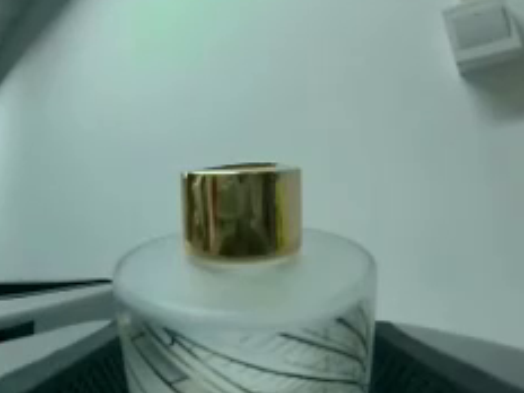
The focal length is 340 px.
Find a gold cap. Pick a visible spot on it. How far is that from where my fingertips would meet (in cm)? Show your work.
Where the fingertips would meet: at (220, 311), depth ≈ 10.7 cm
Gold cap: at (242, 208), depth ≈ 7.6 cm
Forward = object depth - fingertip depth = 7.6 - 10.7 = -3.1 cm
Right of the fingertips ≈ 0.7 cm
Down from the fingertips ≈ -4.0 cm
Straight-line distance = sqrt(forward^2 + right^2 + down^2) = sqrt((-3.1)^2 + 0.7^2 + (-4.0)^2) = 5.1 cm
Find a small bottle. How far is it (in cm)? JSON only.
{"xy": [247, 360], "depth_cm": 6.1}
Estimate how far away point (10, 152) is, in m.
1.66
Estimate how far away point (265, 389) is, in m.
0.06
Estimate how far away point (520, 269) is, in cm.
33.1
